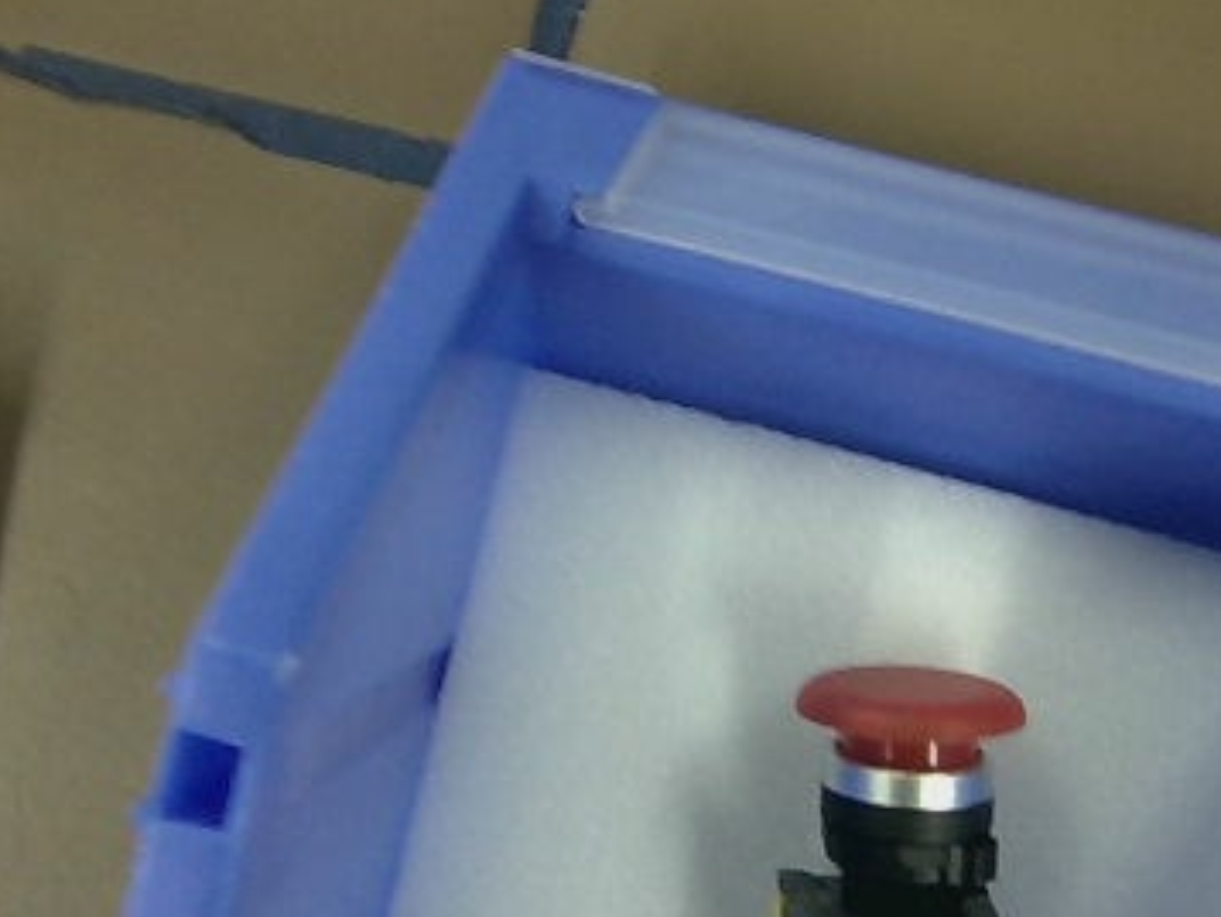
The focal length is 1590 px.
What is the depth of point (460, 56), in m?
0.323
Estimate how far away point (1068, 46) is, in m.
0.319
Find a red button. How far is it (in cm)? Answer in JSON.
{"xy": [894, 716], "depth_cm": 24.9}
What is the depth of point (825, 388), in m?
0.272
